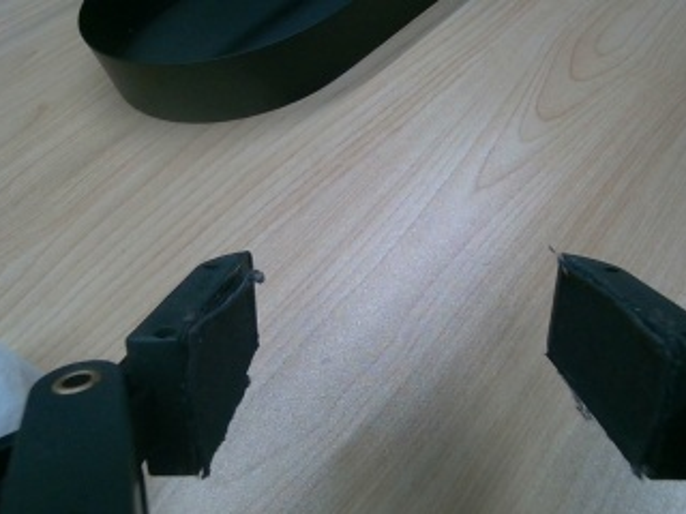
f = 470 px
In the real scene, the point at [682, 54] and the point at [528, 367] are separated by 0.164 m, point to point.
In camera coordinates, the point at [528, 367] has a depth of 0.131 m.
In camera coordinates, the point at [80, 106] has a depth of 0.248 m.
Measured from the camera, the closer of the point at [219, 324] and the point at [146, 95] is the point at [219, 324].
Looking at the point at [326, 397] and the point at [682, 54], what sits nearer the lens is the point at [326, 397].
The direct distance between the point at [146, 95] and the point at [219, 324] works out to 0.174 m.
